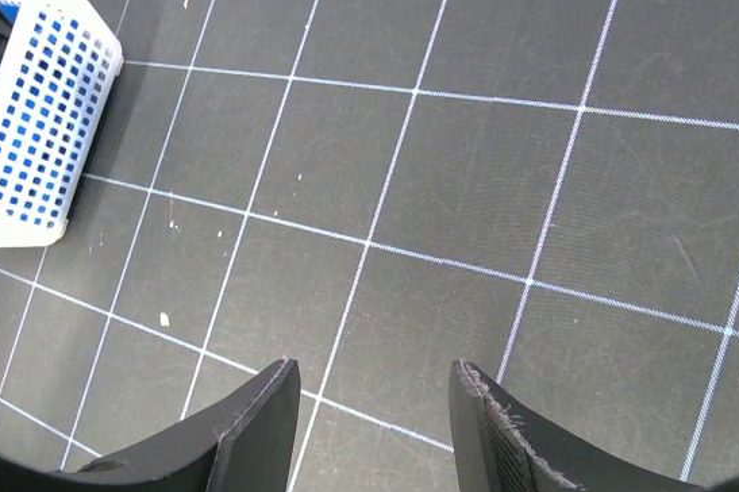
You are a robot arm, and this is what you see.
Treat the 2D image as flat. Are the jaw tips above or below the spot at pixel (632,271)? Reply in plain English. In the 2D image, the jaw tips are below the spot at pixel (632,271).
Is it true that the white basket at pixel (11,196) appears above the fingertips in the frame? Yes.
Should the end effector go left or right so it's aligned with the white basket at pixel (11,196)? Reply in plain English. Should be left.
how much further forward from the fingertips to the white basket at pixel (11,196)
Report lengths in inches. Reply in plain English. 9.4 inches from the fingertips.
